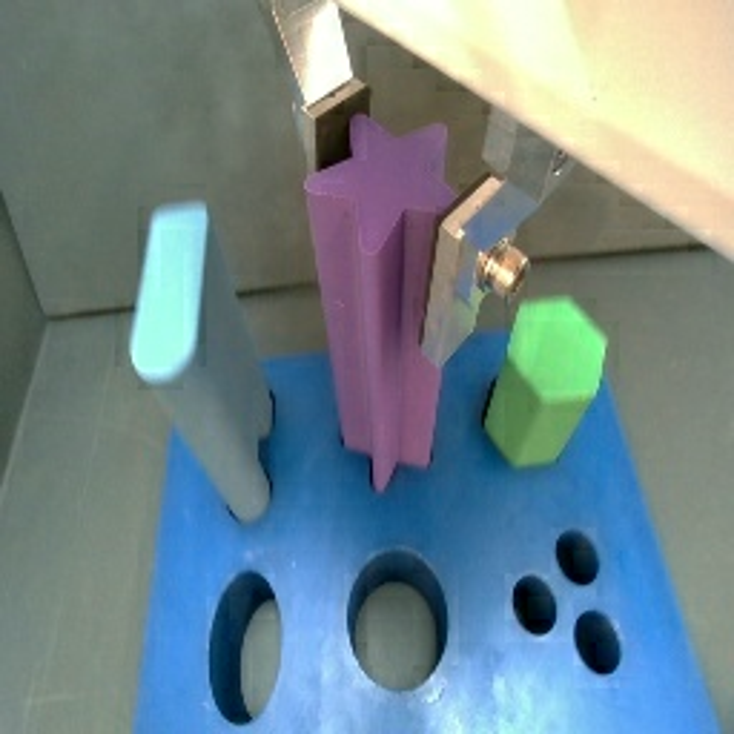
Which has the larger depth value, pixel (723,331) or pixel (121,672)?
Pixel (723,331)
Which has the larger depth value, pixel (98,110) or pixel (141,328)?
Pixel (98,110)
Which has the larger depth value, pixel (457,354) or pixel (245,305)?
Pixel (245,305)
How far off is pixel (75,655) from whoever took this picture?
23.9 centimeters
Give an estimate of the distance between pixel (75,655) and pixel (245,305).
19.0 centimeters
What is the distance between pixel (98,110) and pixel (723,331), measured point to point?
43.8 centimeters
